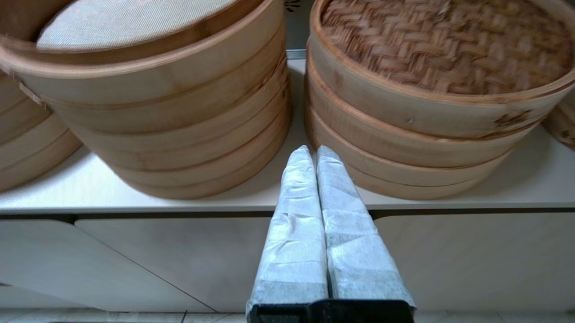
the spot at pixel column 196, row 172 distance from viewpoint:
314 millimetres
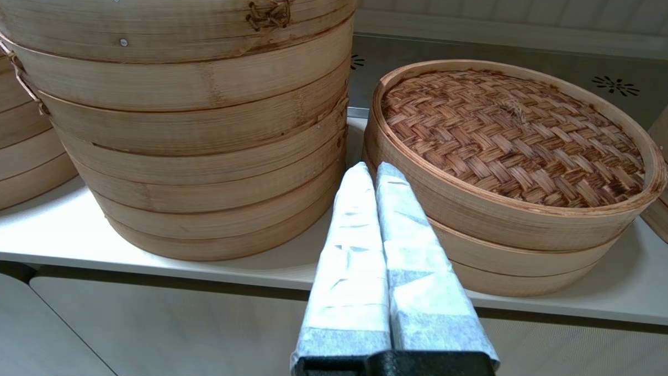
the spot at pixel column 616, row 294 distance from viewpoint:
324 millimetres
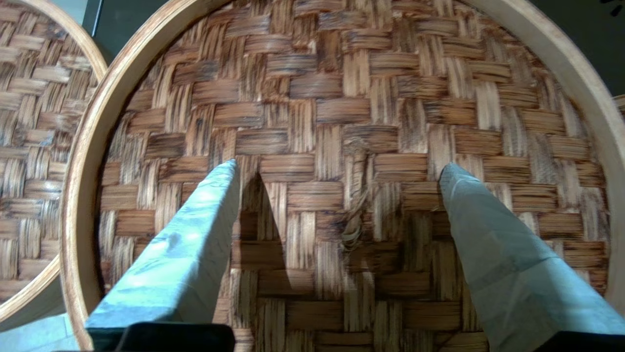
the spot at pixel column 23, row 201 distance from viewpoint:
213 millimetres
